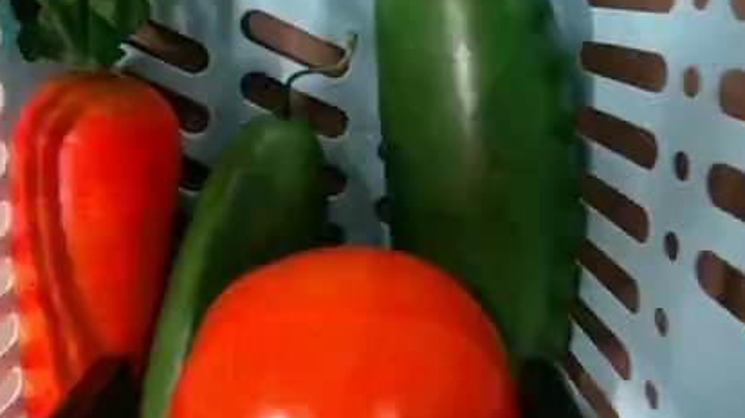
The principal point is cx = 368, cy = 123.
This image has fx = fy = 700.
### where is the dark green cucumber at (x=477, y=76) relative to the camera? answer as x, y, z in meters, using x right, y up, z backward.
(0.026, 0.011, -0.167)

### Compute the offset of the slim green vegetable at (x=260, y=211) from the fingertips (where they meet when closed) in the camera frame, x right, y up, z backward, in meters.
(-0.019, 0.032, -0.021)

